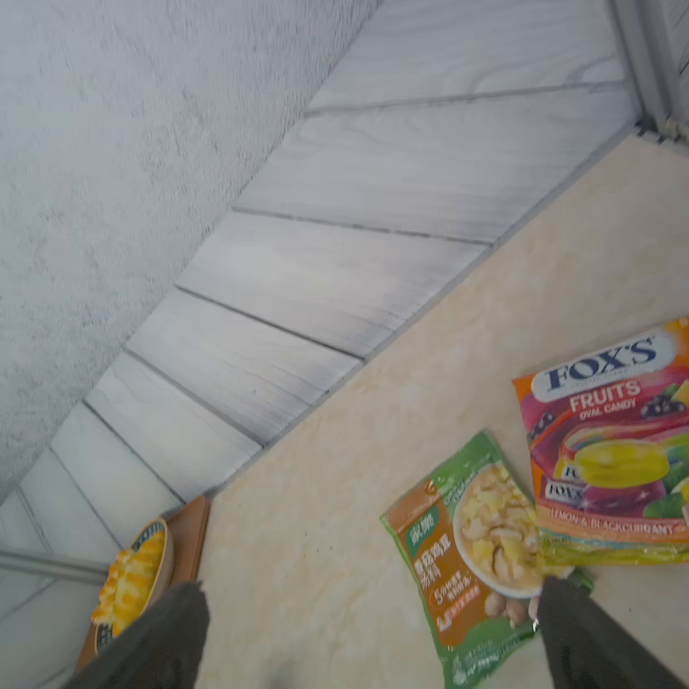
**If a grasp were aimed at the exact centre of this view, on which side of the gripper would the green packet located at x=476, y=565 be, right or left?**
right

**Poking the candy bag located at x=654, y=441 so it moves away from the image's vertical centre line: left or right side?**
left

